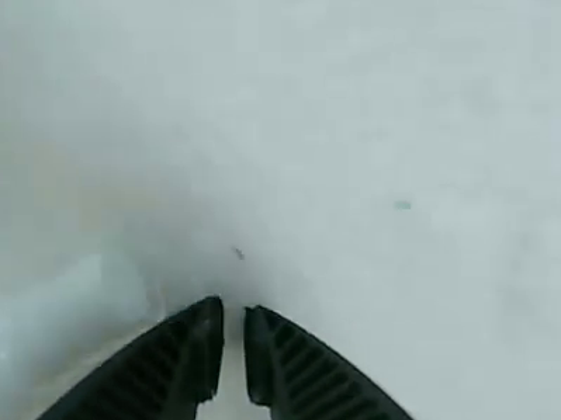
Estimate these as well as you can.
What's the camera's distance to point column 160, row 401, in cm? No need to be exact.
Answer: Approximately 10 cm.
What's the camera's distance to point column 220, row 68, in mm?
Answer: 123 mm from the camera.
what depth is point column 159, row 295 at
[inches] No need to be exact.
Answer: The depth is 5 in.
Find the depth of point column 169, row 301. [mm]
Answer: That's 137 mm.
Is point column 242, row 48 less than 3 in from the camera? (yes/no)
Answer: no
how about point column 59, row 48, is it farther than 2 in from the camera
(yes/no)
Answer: yes
